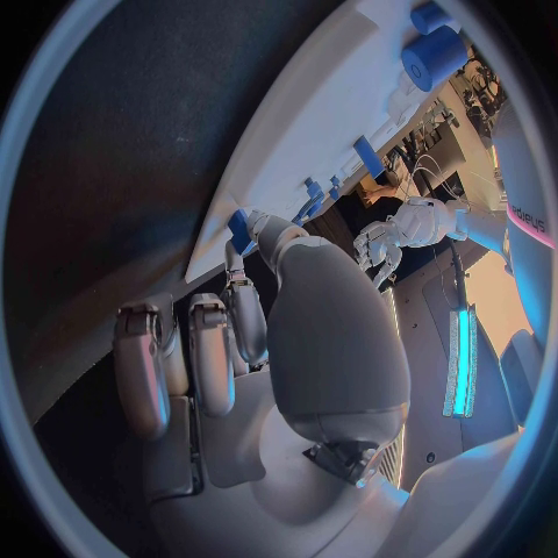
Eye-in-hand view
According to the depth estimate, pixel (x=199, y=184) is 7.9 cm from the camera.
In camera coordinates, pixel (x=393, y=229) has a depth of 33.6 cm.
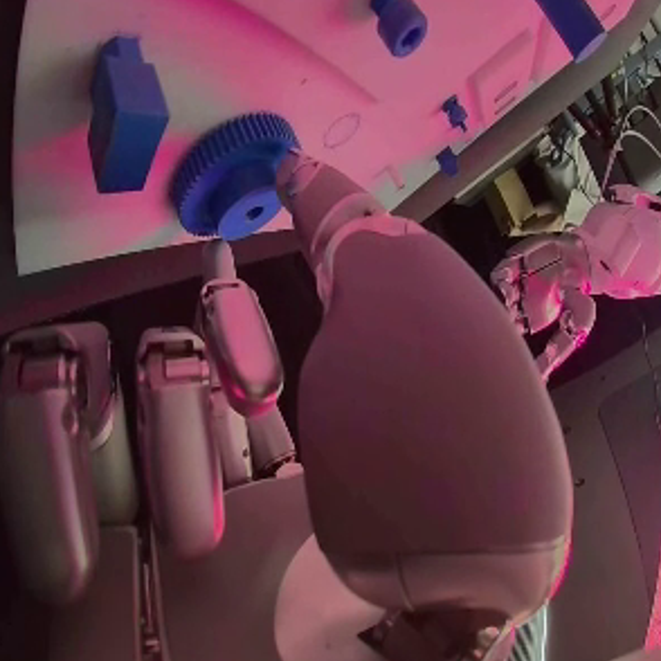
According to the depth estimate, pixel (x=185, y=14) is 5.4 cm from the camera.
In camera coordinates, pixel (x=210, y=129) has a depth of 9.7 cm.
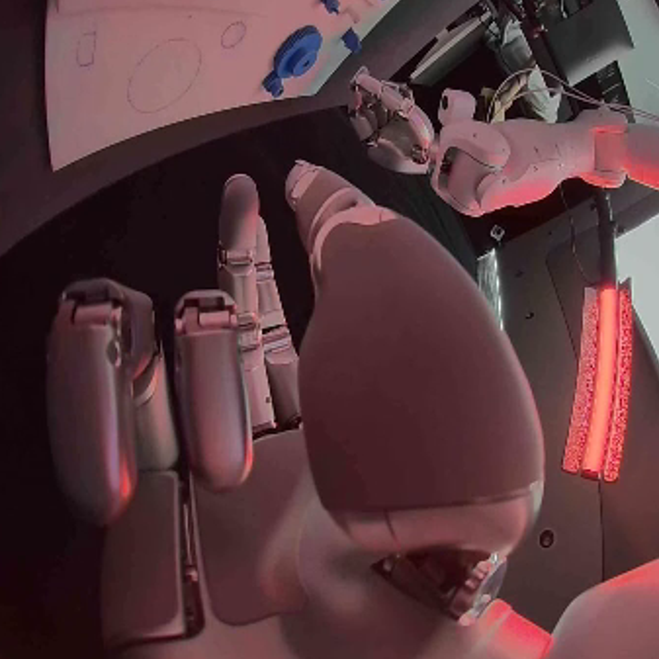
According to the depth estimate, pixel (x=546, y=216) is 223.2 cm from the camera.
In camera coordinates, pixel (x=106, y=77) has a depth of 9.7 cm.
